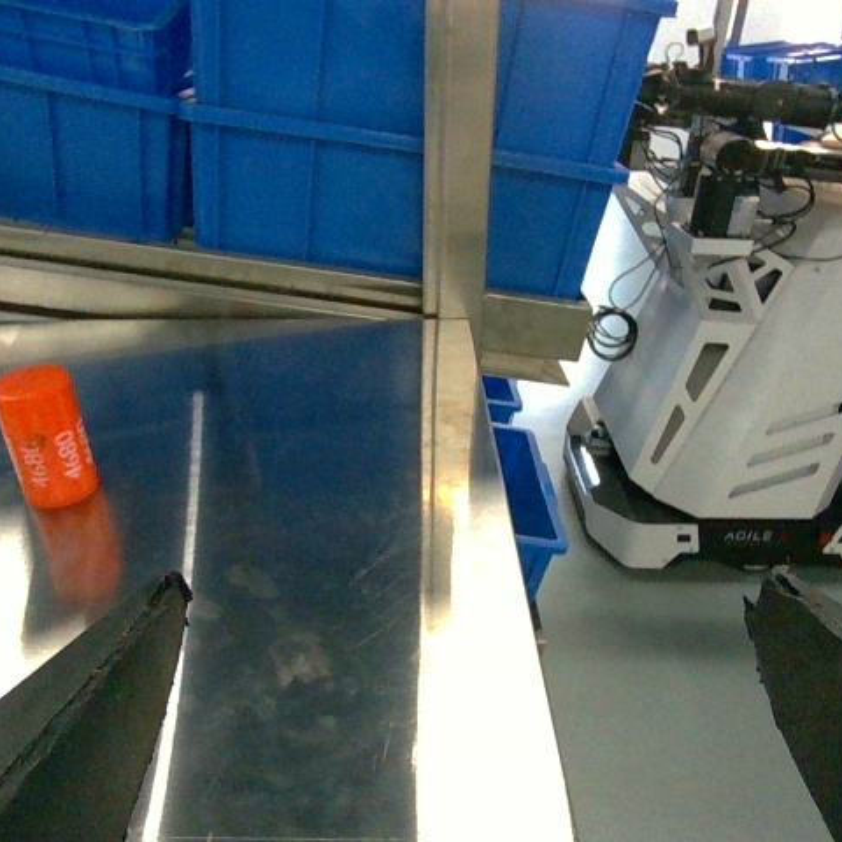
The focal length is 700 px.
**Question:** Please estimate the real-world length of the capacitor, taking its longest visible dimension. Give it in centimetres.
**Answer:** approximately 9.4 centimetres

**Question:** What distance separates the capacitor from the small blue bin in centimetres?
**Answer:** approximately 89.3 centimetres

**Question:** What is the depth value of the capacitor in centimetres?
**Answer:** approximately 43.4 centimetres

